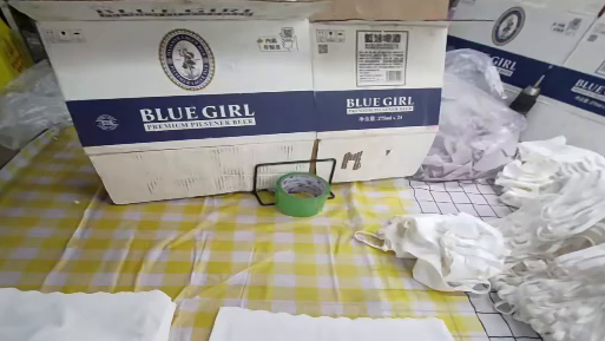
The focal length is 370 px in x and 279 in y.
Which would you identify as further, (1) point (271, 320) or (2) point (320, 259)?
(2) point (320, 259)

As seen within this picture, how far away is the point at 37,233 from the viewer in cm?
55.8

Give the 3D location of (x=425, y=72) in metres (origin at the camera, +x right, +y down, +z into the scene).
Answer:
(0.207, -0.209, 0.729)

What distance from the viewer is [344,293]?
494mm

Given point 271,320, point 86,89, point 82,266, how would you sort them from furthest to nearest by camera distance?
point 86,89 → point 82,266 → point 271,320

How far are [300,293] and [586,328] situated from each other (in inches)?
14.03

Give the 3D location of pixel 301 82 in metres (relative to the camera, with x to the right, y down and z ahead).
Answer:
(-0.003, -0.173, 0.655)

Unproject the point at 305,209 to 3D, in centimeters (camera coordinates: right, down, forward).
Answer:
(0.4, 9.4, 66.4)

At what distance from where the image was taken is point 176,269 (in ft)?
1.661

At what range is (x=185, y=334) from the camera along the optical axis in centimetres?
39.9

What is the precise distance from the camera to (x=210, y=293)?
46.5cm

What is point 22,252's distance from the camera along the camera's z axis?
51.5cm

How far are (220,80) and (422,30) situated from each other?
1.130ft

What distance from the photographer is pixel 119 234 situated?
0.574m

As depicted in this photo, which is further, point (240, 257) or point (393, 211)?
point (393, 211)

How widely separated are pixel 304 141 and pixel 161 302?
0.423 meters

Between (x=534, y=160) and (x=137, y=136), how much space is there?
0.781 meters

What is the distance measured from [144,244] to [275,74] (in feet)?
1.318

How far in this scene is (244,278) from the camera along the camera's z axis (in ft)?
1.642

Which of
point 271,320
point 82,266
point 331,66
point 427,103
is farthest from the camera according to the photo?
point 427,103

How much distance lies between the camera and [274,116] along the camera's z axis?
2.148ft

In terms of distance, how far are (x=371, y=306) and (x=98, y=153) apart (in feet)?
1.659
